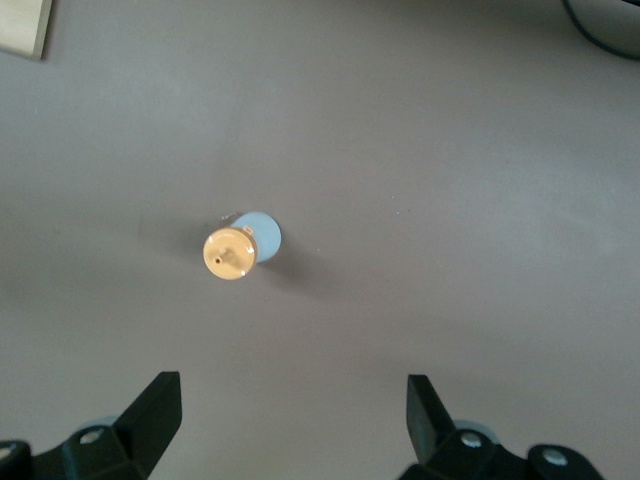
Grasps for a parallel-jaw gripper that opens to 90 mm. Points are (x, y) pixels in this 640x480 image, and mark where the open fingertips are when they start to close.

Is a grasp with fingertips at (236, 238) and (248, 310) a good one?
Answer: No

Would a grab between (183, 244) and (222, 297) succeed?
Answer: No

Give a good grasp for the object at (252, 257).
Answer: [[217, 221], [254, 277]]

